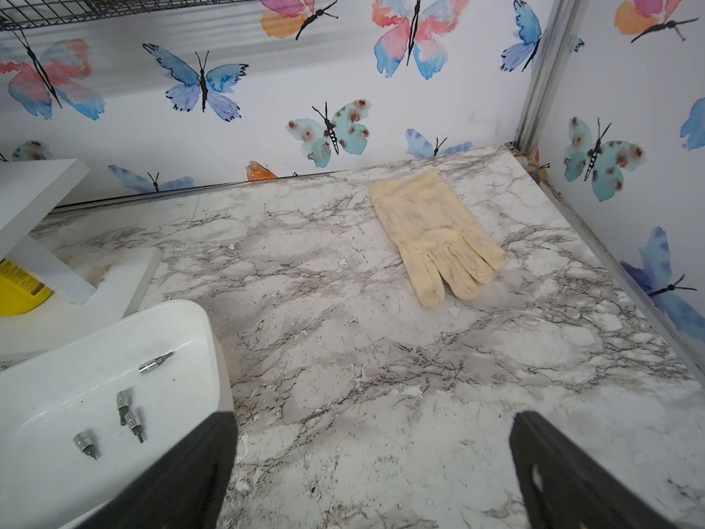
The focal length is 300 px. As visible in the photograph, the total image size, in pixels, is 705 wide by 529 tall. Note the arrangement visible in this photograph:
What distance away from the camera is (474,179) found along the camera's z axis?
1.658ft

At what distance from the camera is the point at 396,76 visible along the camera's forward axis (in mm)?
485

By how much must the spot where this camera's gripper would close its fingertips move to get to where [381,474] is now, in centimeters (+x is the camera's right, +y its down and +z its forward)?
(2.2, 12.8, 17.4)

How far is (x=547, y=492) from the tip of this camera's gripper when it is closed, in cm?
5.1

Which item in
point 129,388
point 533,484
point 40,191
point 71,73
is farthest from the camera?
point 71,73

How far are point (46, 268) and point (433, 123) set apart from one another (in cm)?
58.8

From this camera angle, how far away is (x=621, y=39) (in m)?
0.374

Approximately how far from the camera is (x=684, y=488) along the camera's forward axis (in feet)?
0.776

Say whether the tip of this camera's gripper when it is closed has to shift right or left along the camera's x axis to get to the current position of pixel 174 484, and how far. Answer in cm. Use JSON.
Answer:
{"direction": "left", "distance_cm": 4.7}

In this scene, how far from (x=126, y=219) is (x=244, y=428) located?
0.426 metres

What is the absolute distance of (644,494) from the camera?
237 millimetres

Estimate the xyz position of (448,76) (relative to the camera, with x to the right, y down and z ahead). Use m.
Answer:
(0.163, -0.295, 0.490)

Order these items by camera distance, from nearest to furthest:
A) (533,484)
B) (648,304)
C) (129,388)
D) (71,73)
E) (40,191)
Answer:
(533,484), (40,191), (129,388), (648,304), (71,73)

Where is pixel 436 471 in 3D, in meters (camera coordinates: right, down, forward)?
(0.077, 0.174, 0.266)

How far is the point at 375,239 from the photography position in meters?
0.447

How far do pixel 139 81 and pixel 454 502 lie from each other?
25.67 inches

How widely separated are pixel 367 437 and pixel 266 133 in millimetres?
479

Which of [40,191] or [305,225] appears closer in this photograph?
[40,191]

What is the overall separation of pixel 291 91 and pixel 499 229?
15.37 inches

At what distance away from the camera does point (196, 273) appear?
0.440 meters

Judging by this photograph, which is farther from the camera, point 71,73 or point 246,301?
point 71,73

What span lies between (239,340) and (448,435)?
255mm

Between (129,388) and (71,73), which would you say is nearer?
(129,388)

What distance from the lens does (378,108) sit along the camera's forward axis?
0.516 meters

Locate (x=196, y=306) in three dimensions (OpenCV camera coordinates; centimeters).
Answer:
(-16.4, 4.1, 32.3)

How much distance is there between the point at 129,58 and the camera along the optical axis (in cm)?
45.1

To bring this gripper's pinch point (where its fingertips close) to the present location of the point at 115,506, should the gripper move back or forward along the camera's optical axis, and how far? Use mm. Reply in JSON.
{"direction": "back", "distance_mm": 32}
